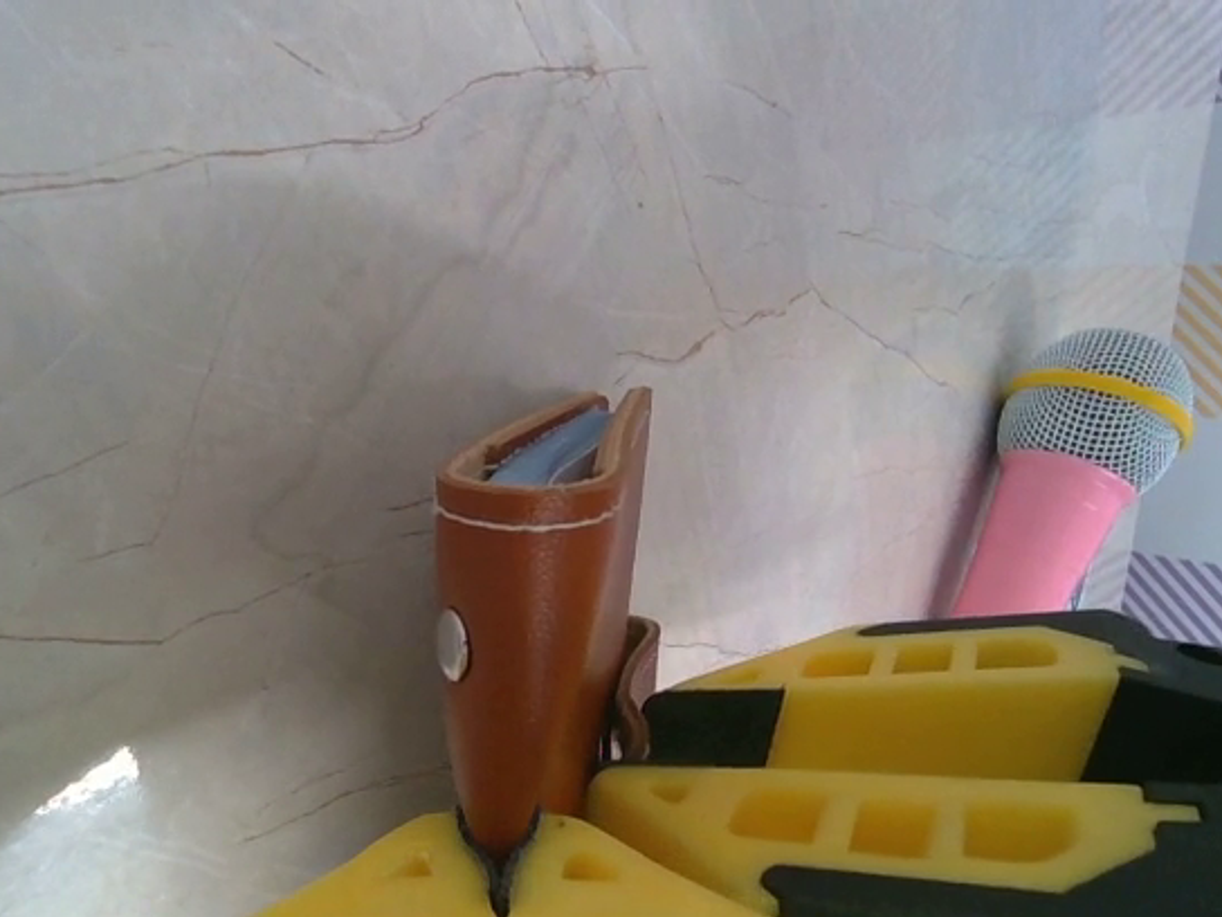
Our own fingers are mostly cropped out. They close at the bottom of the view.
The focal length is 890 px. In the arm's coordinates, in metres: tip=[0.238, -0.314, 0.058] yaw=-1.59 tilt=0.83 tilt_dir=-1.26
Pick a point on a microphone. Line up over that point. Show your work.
Microphone: pixel (1061, 484)
Where the gripper would land: (288, 758)
Offset right in the image ≈ 0.249 m
Offset up in the image ≈ 0.014 m
Image right, in the arm's axes = (cos(yaw), sin(yaw)) = (cos(-1.59), sin(-1.59)) = (-0.019, -1.000)
Image up, in the arm's axes = (-sin(yaw), cos(yaw)) = (1.000, -0.019)
Move = offset right × image right + offset up × image up = 0.249 × (-0.019, -1.000) + 0.014 × (1.000, -0.019) = (0.009, -0.249) m
Goal = tip + move = (0.238, -0.314) + (0.009, -0.249) = (0.247, -0.563) m
Distance to move = √(0.009² + (-0.249)²) = 0.249 m
Lined up already (within 0.02 m)? 0.249 ≥ 0.02, so no
